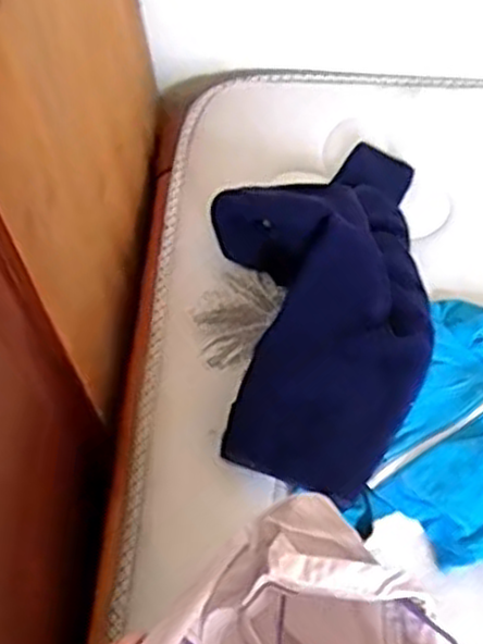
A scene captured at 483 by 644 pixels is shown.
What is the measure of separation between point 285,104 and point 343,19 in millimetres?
267

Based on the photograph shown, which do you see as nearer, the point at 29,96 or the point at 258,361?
the point at 29,96

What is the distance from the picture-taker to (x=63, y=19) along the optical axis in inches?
33.86

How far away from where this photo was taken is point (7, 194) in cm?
75.5

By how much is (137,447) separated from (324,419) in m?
0.224

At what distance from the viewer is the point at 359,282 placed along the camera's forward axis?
94.4 centimetres

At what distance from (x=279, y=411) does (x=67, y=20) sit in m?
0.443

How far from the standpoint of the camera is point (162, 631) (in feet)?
1.905

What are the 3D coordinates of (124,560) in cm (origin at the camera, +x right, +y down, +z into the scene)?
(-12.8, 26.4, 88.9)

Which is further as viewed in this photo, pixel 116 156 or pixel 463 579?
pixel 116 156

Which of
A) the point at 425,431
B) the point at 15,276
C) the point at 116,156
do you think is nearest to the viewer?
the point at 15,276

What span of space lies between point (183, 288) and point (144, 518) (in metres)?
0.298

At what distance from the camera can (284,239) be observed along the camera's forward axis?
3.390ft

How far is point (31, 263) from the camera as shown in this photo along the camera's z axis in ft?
2.686

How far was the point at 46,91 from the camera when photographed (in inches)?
31.89

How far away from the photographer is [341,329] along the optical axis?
0.931 meters

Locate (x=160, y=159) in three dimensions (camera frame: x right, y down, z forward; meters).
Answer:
(-0.107, -0.219, 1.192)

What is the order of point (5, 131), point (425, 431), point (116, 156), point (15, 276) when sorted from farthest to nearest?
point (116, 156), point (425, 431), point (15, 276), point (5, 131)

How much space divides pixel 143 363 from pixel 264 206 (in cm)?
24.6

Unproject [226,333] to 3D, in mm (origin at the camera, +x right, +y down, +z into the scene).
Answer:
(-16, 17, 1014)

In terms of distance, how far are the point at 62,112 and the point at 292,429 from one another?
1.287ft

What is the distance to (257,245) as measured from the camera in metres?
1.046
